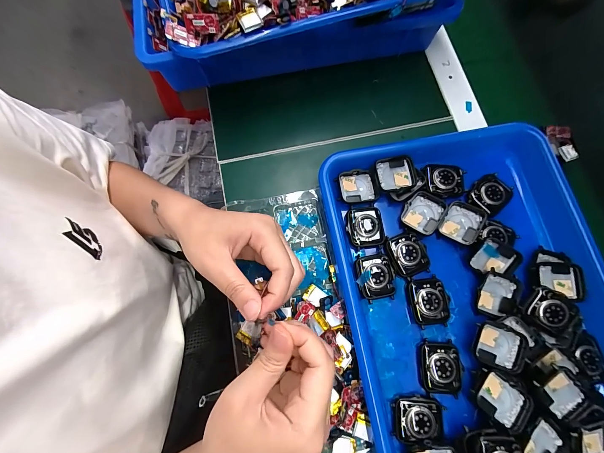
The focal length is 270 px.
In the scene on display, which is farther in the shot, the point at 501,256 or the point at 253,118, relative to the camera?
the point at 253,118

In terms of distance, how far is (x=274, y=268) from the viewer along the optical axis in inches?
7.79

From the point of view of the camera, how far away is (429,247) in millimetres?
281

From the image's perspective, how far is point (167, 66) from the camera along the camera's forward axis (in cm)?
31.3

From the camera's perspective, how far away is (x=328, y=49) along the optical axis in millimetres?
326

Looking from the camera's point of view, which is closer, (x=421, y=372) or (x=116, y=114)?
(x=421, y=372)

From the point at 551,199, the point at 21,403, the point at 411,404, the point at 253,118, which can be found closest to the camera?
the point at 21,403

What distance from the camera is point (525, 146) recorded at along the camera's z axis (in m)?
0.30

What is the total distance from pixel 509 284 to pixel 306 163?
0.25 m

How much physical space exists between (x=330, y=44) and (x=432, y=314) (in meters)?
0.31

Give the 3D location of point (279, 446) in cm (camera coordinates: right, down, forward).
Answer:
(-1.3, 12.8, 15.9)

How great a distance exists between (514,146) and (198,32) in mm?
351

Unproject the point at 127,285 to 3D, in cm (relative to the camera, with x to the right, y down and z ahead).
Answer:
(-15.3, 5.2, 24.0)

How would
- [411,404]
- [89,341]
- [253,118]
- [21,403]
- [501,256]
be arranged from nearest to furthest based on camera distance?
[21,403] → [89,341] → [411,404] → [501,256] → [253,118]

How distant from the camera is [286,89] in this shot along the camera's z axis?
37.6cm

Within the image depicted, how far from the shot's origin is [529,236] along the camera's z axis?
0.946 feet

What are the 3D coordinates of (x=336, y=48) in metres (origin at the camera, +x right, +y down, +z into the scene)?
(0.041, -0.213, 0.327)

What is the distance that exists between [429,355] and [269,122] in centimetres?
38.0

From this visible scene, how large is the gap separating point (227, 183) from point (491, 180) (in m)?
0.31

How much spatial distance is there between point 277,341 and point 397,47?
383 millimetres

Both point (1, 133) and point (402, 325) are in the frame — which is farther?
point (402, 325)

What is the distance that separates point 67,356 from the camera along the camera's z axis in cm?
19.1

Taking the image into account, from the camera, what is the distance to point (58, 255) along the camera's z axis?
19.2 centimetres
